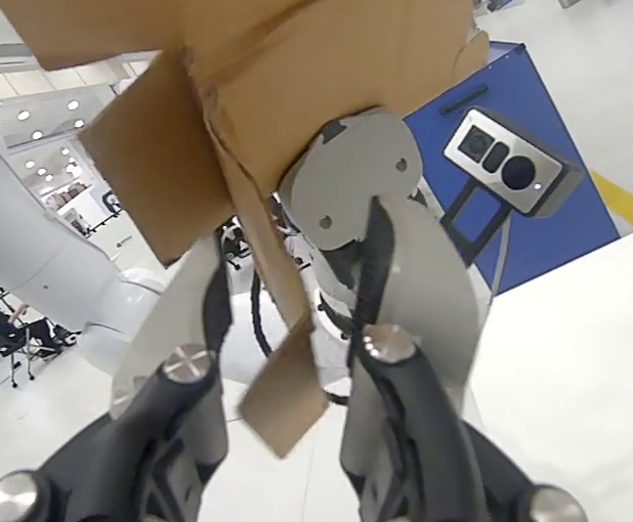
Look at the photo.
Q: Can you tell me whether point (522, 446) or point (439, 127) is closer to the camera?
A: point (522, 446)
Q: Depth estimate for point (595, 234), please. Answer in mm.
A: roughly 1593 mm
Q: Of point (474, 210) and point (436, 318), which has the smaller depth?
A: point (436, 318)
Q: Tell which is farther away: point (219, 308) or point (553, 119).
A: point (553, 119)
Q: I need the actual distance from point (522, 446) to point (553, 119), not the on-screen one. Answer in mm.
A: roughly 1247 mm
